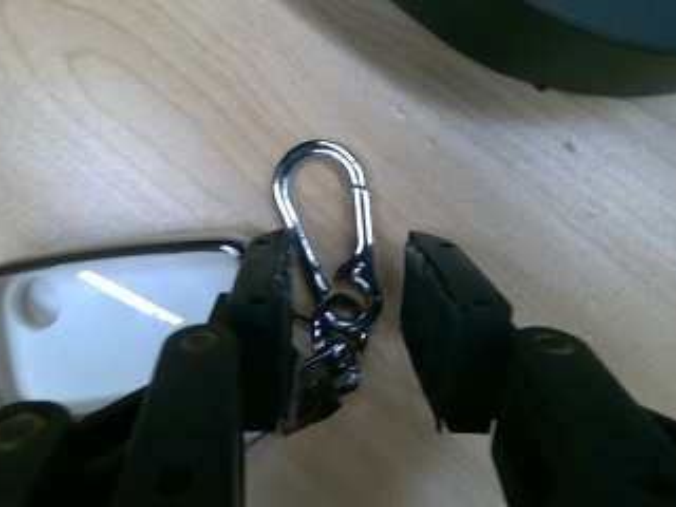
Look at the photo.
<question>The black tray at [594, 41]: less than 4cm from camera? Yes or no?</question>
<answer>No</answer>
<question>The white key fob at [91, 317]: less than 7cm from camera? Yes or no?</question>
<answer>No</answer>
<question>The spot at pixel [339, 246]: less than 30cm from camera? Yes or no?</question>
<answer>Yes</answer>
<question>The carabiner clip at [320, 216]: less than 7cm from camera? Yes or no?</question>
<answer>No</answer>
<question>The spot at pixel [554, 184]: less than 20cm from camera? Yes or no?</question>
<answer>Yes</answer>
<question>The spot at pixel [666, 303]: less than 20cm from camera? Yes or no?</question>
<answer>Yes</answer>
